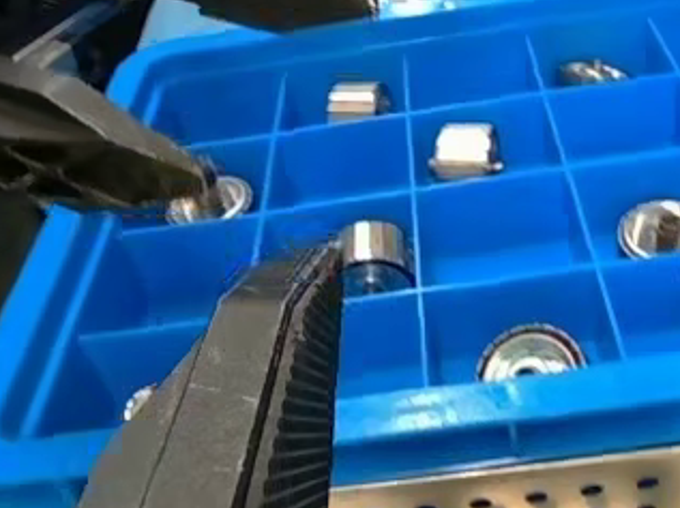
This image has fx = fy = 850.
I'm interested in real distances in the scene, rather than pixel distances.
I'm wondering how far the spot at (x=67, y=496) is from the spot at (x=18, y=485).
The distance is about 1.3 centimetres.
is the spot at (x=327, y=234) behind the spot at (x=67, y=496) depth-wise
yep
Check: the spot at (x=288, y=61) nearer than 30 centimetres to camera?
nope
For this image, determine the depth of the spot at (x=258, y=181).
Around 34.7 centimetres.
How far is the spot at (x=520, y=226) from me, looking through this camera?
I'd estimate 30.0 centimetres.
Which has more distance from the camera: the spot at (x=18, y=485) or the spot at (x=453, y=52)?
The farther one is the spot at (x=453, y=52).
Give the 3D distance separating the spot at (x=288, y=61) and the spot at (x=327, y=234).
Around 10.6 centimetres, point to point.
